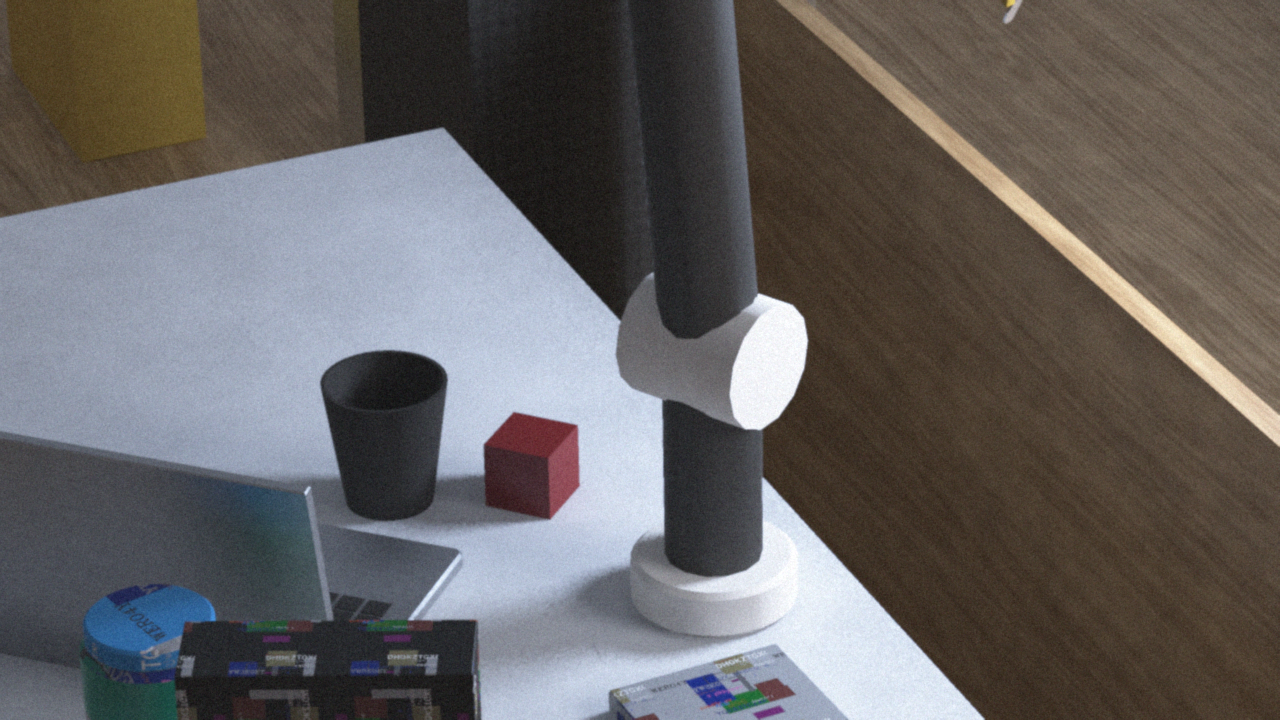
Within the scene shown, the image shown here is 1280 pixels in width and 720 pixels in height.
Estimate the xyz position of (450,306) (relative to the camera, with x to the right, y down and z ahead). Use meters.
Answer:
(-0.142, -0.040, 3.398)

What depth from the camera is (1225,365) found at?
4542mm

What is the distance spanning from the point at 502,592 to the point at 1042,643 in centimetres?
45.8

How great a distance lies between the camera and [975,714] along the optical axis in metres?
2.90

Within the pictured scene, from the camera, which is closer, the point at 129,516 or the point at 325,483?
the point at 129,516

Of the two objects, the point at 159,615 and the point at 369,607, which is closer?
the point at 159,615

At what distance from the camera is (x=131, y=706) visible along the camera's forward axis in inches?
108.58

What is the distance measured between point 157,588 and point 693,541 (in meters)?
0.38

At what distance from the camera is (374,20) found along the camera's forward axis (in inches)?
156.17

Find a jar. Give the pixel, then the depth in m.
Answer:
[136,651], 2.744 m

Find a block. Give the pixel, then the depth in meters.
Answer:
(531,465), 3.110 meters

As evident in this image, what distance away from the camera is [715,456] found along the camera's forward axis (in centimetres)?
294.6

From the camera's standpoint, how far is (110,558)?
9.476 feet

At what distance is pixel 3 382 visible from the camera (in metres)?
3.31

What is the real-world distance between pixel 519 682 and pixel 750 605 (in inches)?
6.35

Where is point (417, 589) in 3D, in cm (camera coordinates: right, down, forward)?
(-14.8, 15.3, 302.6)

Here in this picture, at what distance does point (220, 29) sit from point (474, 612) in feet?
7.72

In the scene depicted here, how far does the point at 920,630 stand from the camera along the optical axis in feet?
11.47

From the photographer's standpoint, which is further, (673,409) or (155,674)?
(673,409)
